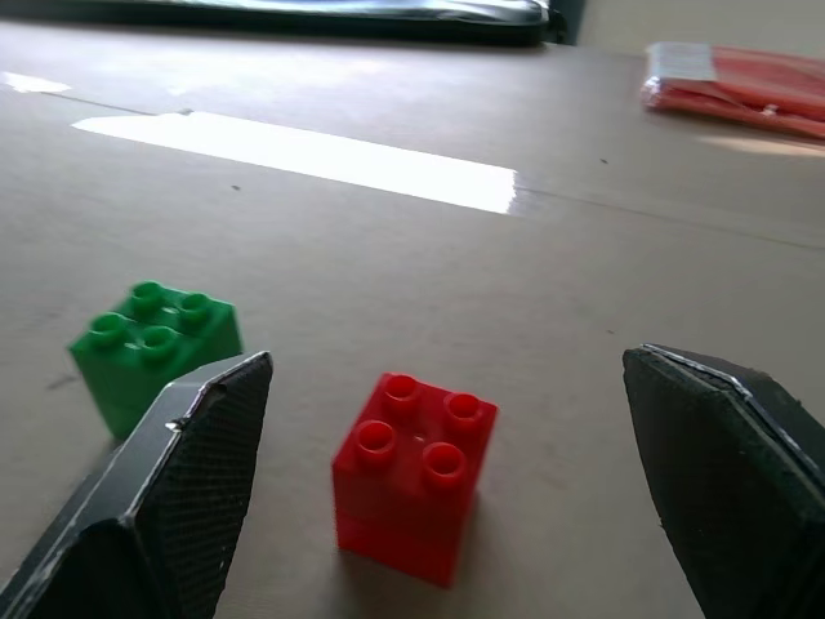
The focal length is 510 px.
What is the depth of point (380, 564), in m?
0.124
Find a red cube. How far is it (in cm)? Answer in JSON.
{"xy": [407, 461], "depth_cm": 10.9}
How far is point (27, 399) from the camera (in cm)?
15.3
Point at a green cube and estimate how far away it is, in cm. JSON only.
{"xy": [161, 334], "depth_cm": 12.8}
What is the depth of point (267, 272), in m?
0.210
